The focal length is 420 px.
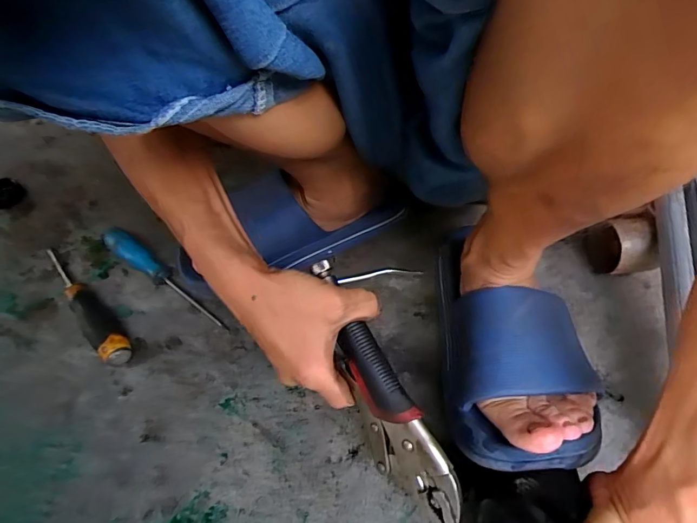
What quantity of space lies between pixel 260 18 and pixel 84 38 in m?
0.064

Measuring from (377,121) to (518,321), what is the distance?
0.194 m

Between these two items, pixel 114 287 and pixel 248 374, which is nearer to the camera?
pixel 248 374

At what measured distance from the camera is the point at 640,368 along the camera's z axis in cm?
42.0

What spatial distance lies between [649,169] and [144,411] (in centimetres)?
41.6

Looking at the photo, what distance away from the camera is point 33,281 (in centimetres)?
47.7

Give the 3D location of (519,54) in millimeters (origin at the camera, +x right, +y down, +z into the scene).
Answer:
(64, -78, 157)

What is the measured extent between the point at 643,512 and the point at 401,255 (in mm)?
324

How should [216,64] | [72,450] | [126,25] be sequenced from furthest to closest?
1. [72,450]
2. [216,64]
3. [126,25]

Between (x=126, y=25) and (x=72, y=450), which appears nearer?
(x=126, y=25)

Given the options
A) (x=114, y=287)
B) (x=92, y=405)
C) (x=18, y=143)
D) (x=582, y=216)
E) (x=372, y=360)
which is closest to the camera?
(x=582, y=216)

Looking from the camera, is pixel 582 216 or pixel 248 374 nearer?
pixel 582 216

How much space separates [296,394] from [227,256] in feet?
0.545

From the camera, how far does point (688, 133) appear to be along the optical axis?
0.444ft

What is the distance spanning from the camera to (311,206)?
0.443m

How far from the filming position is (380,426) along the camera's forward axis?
1.074ft

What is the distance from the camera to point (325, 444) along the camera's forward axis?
37.7 cm

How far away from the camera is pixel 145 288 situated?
47.3cm

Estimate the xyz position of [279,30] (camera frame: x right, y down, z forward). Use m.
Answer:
(-0.027, -0.091, 0.165)

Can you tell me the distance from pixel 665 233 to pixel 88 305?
59.4 centimetres

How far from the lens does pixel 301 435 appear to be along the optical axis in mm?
382

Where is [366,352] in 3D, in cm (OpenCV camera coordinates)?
(1.4, 7.1, 32.7)

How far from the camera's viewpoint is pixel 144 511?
341mm
